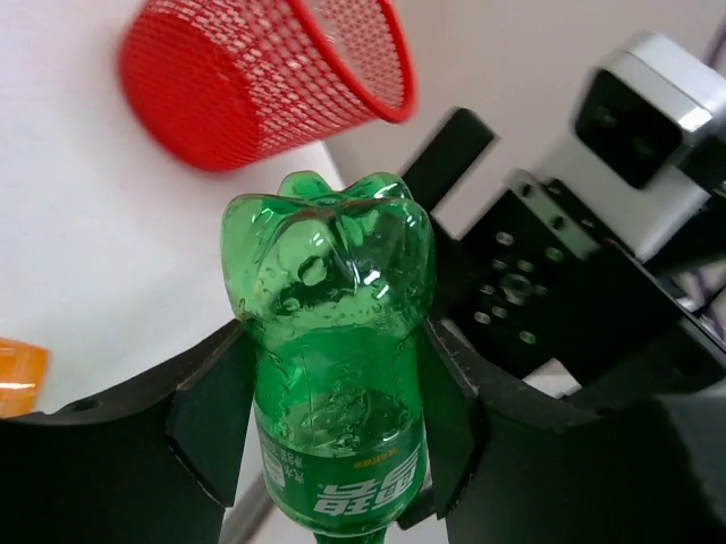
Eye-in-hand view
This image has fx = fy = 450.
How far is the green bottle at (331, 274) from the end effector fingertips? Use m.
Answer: About 0.038 metres.
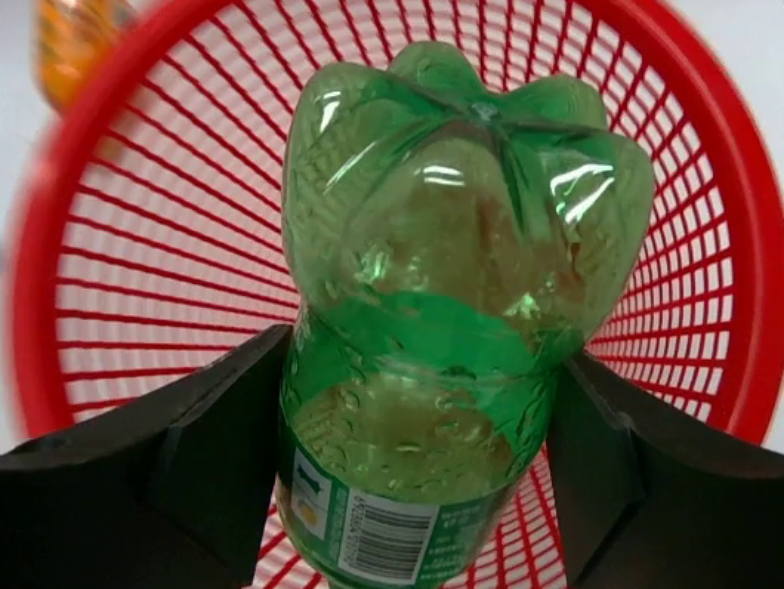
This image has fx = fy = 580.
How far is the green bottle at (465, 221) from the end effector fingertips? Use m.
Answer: About 0.062 metres.
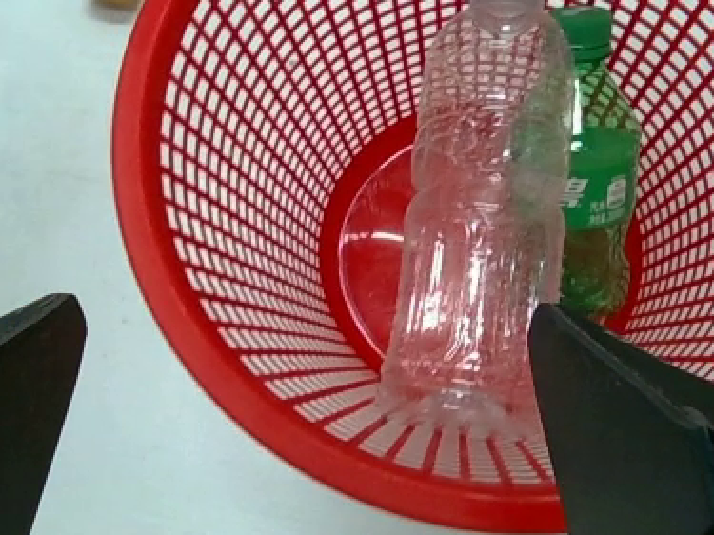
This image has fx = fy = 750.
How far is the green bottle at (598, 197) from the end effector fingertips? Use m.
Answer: About 0.227 metres.
